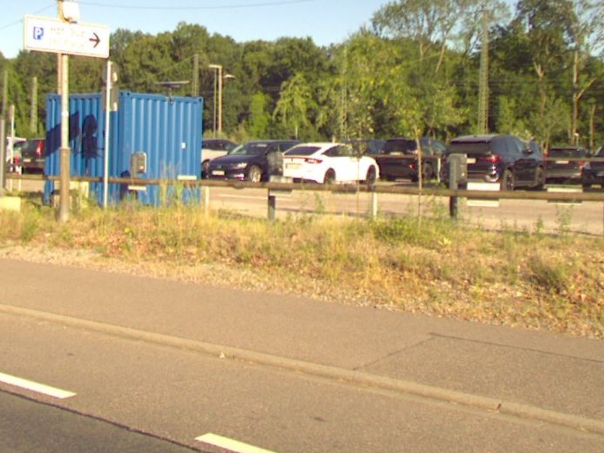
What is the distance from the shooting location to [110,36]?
1343 centimetres

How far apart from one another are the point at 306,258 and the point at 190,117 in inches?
319

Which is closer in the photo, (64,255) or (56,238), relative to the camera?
(64,255)

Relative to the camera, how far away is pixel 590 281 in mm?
8198

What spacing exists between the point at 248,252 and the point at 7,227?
513 cm

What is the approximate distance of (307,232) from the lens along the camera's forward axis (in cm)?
1066

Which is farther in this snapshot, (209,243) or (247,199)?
(247,199)

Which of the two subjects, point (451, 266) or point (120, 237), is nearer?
point (451, 266)

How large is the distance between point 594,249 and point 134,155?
9.60m

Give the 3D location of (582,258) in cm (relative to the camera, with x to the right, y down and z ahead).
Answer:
(257, 27, 850)

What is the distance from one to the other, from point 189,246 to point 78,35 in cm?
425

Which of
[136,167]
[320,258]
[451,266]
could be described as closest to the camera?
[451,266]

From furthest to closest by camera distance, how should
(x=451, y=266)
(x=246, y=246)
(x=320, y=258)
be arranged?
(x=246, y=246), (x=320, y=258), (x=451, y=266)

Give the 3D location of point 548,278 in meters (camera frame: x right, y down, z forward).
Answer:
(2.25, 0.44, 8.47)

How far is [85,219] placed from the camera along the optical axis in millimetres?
12698

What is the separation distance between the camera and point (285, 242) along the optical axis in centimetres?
1051

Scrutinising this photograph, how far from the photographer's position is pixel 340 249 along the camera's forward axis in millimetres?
9850

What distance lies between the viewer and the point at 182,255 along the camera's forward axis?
10.8 metres

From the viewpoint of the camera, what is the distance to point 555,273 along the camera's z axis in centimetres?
845

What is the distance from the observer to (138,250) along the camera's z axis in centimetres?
1104

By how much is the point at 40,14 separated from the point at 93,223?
3223 mm

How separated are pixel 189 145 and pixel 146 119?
1339 mm

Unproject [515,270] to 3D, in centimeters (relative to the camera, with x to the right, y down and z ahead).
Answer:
(201, 39, 875)
